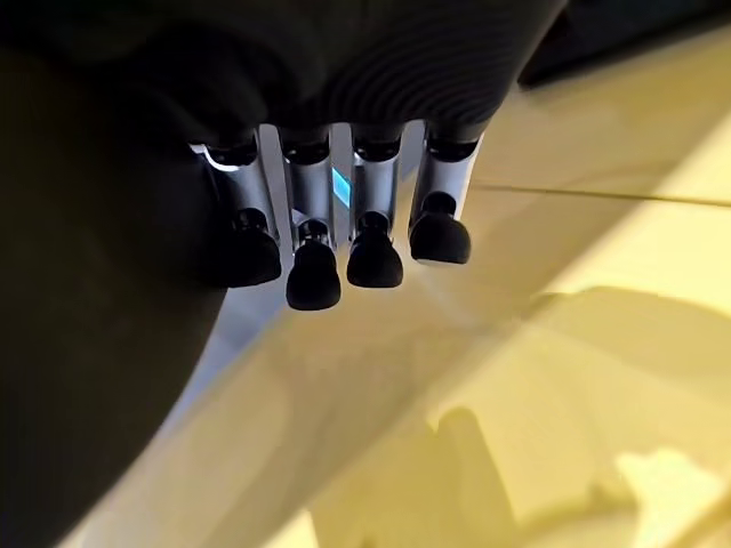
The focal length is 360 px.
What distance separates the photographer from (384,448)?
0.832 ft

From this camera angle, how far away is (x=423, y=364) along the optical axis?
275 millimetres

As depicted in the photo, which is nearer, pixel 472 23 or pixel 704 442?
pixel 472 23

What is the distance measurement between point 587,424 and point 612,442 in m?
0.013

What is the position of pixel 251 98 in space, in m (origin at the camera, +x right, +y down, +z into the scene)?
(-0.017, -0.033, 0.062)

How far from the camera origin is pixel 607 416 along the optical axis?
16.8 cm

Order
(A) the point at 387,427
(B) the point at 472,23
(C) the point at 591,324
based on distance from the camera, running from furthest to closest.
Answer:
1. (A) the point at 387,427
2. (C) the point at 591,324
3. (B) the point at 472,23

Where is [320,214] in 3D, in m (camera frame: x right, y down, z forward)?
(-0.009, -0.026, 0.122)

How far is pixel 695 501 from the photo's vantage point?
0.130 metres

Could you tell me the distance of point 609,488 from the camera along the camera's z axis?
5.96 inches

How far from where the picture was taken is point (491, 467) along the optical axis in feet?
0.633

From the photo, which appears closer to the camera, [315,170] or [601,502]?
[315,170]

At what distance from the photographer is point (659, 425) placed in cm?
15.1

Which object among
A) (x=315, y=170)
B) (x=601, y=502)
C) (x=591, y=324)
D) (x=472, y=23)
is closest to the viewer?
(x=472, y=23)

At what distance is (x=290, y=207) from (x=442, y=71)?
70 millimetres

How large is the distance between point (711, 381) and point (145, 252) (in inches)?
8.14

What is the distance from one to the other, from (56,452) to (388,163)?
0.103 m

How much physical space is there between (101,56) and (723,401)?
21.7cm

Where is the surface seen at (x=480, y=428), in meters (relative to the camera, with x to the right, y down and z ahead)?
(0.077, 0.080, 0.210)

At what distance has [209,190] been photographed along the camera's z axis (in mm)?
83

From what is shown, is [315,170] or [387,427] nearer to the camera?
[315,170]

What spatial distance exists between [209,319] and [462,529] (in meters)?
0.179

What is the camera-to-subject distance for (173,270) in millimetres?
69
